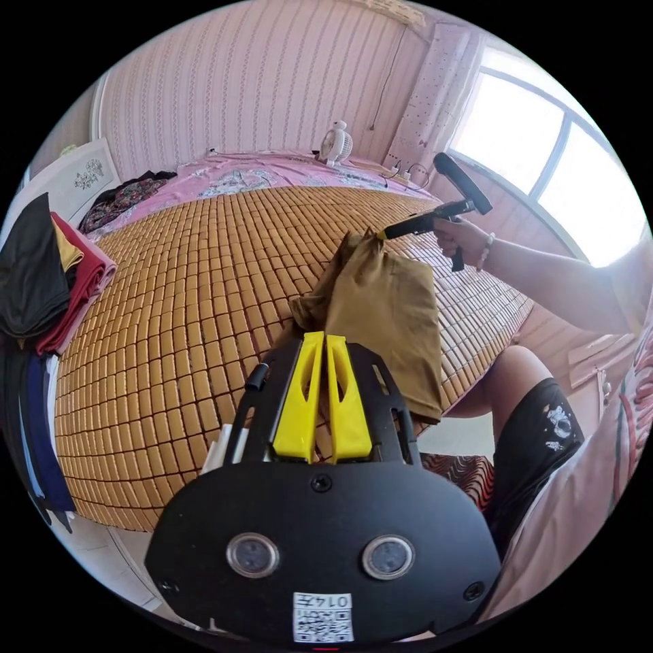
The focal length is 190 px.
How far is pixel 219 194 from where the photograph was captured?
21.72 inches

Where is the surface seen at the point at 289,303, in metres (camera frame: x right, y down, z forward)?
(-0.064, -0.047, 0.306)

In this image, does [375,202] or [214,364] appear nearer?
[214,364]

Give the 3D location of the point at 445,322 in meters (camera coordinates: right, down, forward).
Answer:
(0.256, -0.022, 0.372)

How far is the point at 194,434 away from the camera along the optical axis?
18.8 centimetres

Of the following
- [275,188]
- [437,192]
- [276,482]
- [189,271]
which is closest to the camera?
[276,482]

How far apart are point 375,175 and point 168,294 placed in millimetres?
1386

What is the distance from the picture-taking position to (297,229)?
46.3 cm

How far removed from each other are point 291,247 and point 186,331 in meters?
0.287

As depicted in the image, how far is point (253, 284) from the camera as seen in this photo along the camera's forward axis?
333 mm

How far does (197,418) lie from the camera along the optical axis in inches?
7.84

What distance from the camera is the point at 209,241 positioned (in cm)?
38.2

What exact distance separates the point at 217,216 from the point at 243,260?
0.874ft

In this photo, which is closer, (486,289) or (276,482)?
(276,482)

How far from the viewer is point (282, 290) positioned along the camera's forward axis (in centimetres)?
33.9

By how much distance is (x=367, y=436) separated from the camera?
64mm

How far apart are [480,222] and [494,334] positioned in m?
1.555

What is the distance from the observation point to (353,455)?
0.060 m

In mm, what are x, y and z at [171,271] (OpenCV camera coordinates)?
(-341, -133, 316)

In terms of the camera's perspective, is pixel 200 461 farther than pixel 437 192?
No

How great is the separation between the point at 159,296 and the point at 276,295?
0.803ft

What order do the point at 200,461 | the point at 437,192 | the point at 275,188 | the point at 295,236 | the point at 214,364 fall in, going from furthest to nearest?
the point at 437,192
the point at 275,188
the point at 295,236
the point at 214,364
the point at 200,461

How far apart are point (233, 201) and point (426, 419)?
801mm
